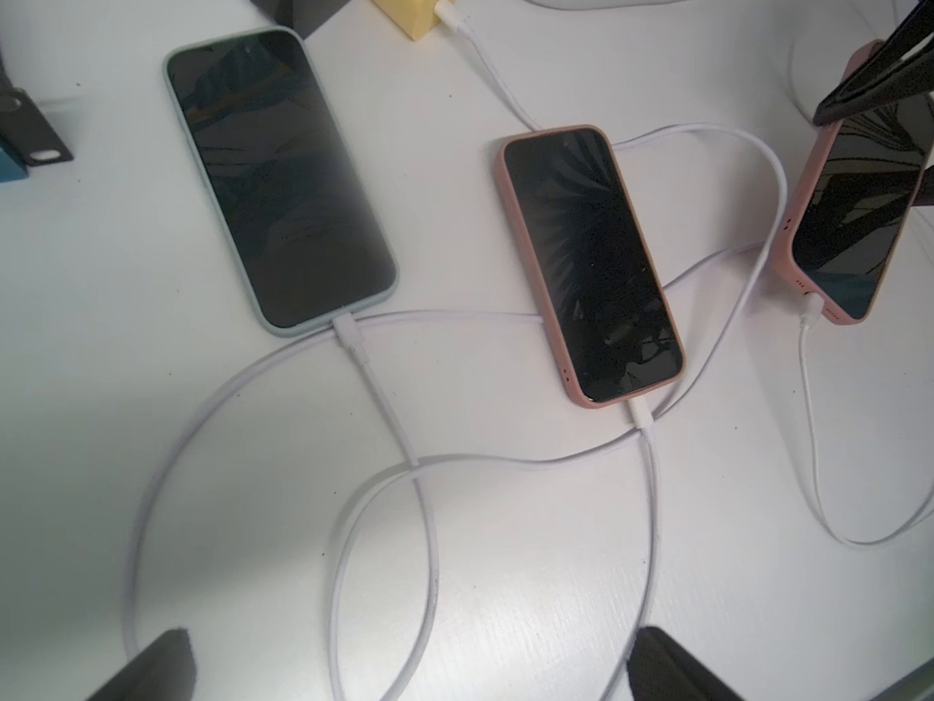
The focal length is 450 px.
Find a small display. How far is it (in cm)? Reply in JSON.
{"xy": [278, 168], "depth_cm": 22.7}
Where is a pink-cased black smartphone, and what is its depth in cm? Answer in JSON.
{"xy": [588, 263], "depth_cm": 25.3}
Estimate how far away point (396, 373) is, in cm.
23.2
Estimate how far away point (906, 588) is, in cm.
27.6
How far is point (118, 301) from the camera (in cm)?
21.0
